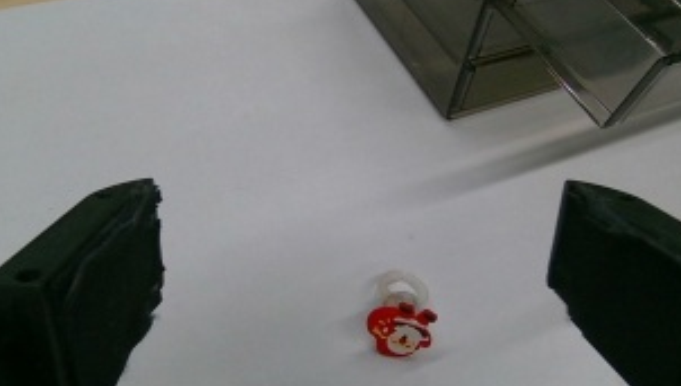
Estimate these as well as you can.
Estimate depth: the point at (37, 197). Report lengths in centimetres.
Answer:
Approximately 21.4cm
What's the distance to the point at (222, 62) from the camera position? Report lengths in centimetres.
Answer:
Approximately 27.5cm
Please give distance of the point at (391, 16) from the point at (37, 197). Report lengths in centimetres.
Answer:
Approximately 20.4cm
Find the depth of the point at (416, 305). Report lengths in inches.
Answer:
Approximately 6.9in
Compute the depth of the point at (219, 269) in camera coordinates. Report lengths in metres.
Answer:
Approximately 0.200m
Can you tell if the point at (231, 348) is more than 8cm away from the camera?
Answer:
Yes
